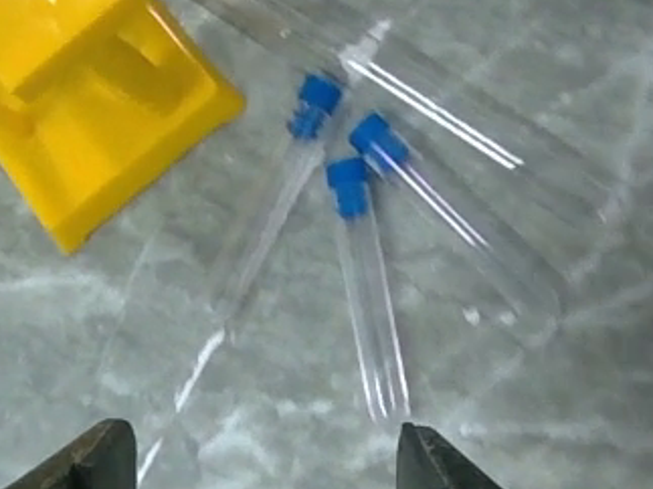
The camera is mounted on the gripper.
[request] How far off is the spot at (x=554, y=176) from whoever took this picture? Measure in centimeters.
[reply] Around 27.8 centimeters.
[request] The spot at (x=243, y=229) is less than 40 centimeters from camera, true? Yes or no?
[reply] Yes.
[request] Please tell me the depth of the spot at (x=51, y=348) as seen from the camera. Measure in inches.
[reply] Around 11.6 inches.
